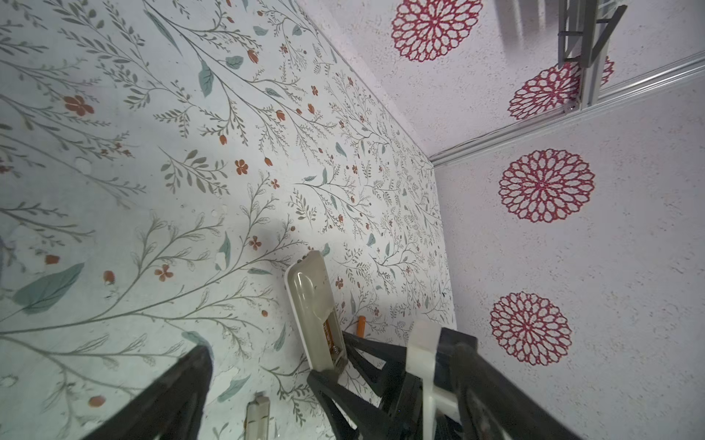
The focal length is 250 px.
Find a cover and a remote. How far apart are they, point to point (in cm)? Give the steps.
Cover: pixel (256, 417), depth ≈ 22.7 cm
Remote: pixel (308, 297), depth ≈ 21.8 cm
Difference across the image ≈ 11.7 cm
Depth difference = 22.7 − 21.8 = 0.9 cm
Distance = √(difference across the image² + depth difference²) = √(11.7² + 0.9²) = 11.7 cm
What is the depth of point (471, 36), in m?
0.529
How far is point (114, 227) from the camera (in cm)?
17.9
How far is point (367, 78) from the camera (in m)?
0.589
